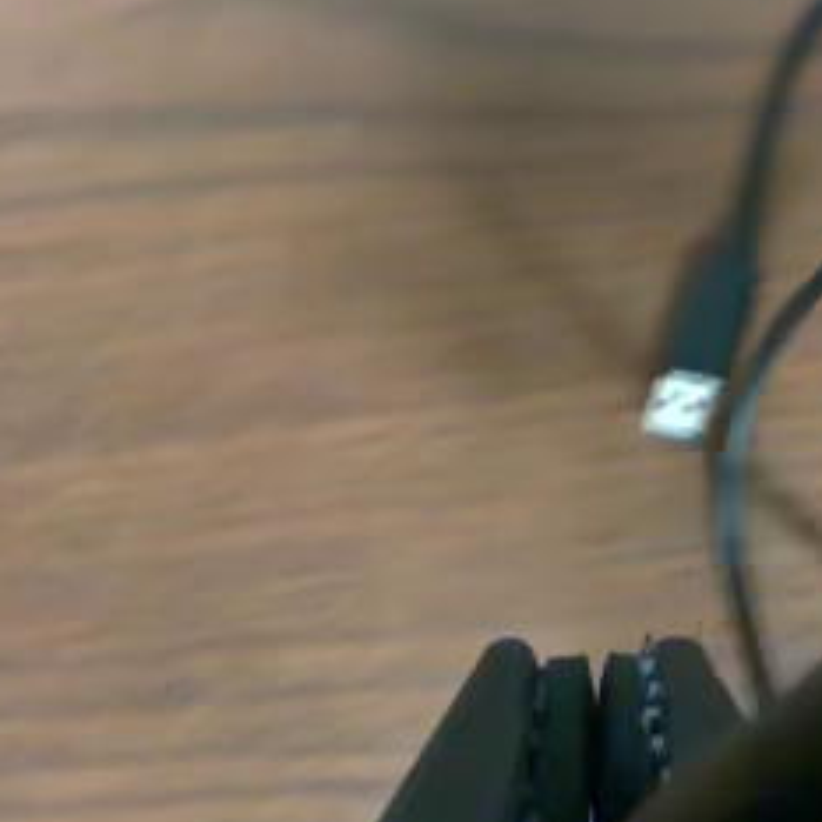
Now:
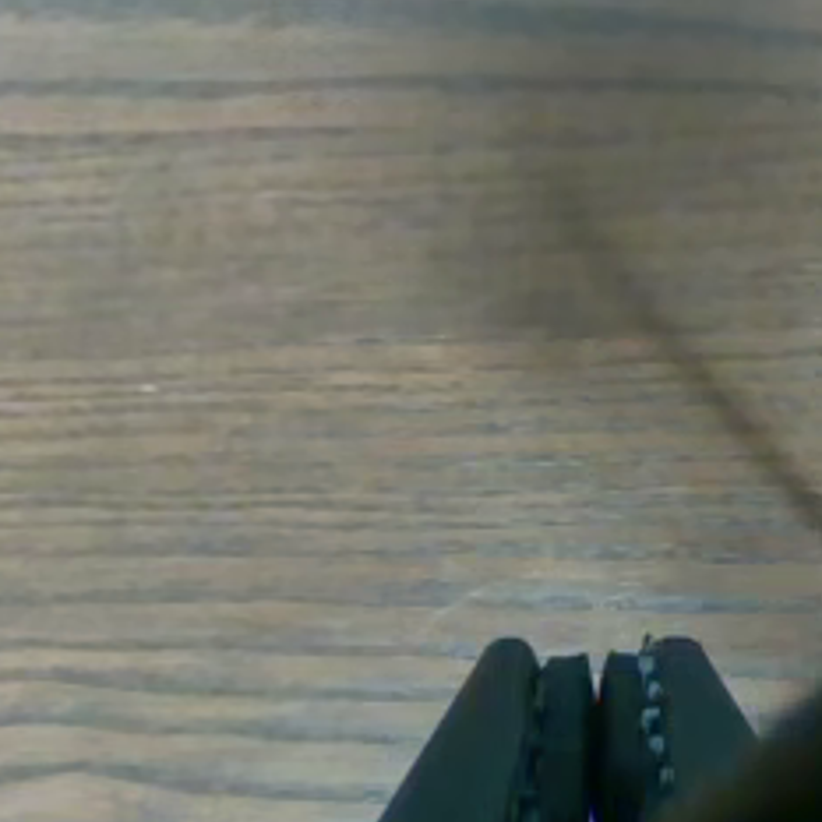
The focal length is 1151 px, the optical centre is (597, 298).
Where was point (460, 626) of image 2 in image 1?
[213, 723]
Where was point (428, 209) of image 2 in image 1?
[158, 313]
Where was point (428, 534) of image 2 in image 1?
[176, 634]
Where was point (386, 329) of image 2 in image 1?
[123, 435]
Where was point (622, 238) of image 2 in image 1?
[347, 322]
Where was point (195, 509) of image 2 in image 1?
out of view
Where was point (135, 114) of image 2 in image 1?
out of view
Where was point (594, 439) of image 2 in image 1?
[332, 522]
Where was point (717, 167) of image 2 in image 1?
[433, 244]
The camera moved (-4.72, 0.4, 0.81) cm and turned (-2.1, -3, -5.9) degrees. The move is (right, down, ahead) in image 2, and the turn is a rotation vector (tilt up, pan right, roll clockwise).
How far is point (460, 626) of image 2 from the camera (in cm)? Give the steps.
In image 1: (213, 723)
Lens distortion: small
With the camera's turn undone = (213, 723) rotated by (2.1, 3, 5.9) degrees = (245, 632)
Shift in x = 245 - 460 = -215 px
Pixels from centre = 245 - 597 = -352 px
Depth = (focal length * move right - pixels from centre * move ahead) / shift = (1151 * (-4.72) - (-352) * 0.81) / (-215) = (-5432.72 - (-285.12)) / (-215) = -5147.6 / (-215) = 23.9 cm
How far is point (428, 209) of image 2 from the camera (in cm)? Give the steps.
In image 1: (158, 313)
Lens distortion: small
With the camera's turn undone = (158, 313) rotated by (2.1, 3, 5.9) degrees = (228, 230)
Shift in x = 228 - 428 = -200 px
Pixels from centre = 228 - 597 = -369 px
Depth = (focal length * move right - pixels from centre * move ahead) / shift = (1151 * (-4.72) - (-369) * 0.81) / (-200) = (-5432.72 - (-298.89)) / (-200) = -5133.83 / (-200) = 25.7 cm
